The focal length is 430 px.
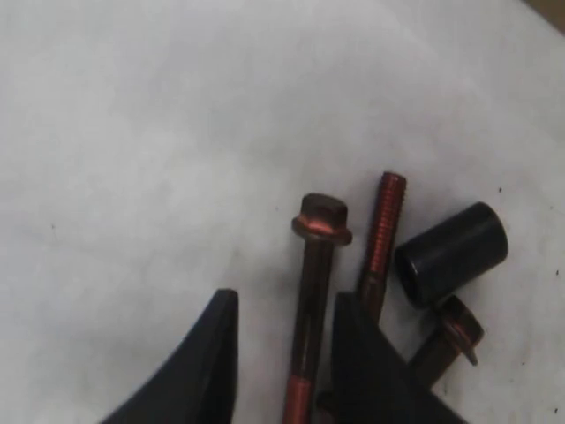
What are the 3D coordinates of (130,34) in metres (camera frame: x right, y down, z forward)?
(-0.043, -0.045, 0.124)

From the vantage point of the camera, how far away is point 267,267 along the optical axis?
0.446ft

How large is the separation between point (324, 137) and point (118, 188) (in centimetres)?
6.3

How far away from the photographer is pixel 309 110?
0.431 feet

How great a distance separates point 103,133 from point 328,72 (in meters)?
0.07

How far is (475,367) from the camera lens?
146mm

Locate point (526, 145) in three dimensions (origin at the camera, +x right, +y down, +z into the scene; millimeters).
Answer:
(76, -15, 137)

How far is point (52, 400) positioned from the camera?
0.14 m

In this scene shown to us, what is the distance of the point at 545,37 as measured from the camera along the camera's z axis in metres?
0.13

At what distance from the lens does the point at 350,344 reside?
96mm

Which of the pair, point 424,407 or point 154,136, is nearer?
point 424,407

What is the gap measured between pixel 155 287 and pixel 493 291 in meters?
0.11

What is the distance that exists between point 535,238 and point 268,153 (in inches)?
3.56

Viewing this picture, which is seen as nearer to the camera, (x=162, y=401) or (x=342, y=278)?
(x=162, y=401)

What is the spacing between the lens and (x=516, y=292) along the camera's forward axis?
144 millimetres

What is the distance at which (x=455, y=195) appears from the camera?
0.454 feet
